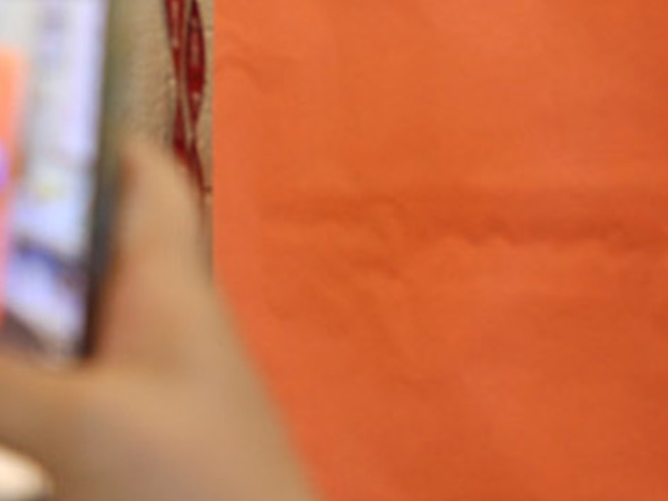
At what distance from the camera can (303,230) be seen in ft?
4.65

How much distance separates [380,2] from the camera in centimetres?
139

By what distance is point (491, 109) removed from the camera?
4.59ft

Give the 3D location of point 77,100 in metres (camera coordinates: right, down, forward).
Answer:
(-0.05, -0.03, 0.49)

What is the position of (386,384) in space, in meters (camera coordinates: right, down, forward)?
(0.03, 0.07, 1.43)

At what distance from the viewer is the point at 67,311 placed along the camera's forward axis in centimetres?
46

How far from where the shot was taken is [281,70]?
4.60 feet

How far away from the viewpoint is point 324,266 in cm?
142

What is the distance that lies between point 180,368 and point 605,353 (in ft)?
3.29

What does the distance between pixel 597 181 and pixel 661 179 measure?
35mm

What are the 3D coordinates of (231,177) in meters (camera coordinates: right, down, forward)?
(-0.05, -0.04, 1.41)

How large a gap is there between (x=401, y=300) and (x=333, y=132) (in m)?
0.10

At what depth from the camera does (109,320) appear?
45cm

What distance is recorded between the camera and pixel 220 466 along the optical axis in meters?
0.43

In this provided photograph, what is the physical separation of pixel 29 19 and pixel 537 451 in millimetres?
953

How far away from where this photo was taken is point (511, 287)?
1.42 meters

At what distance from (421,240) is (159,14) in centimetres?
29

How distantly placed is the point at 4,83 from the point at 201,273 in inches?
2.3
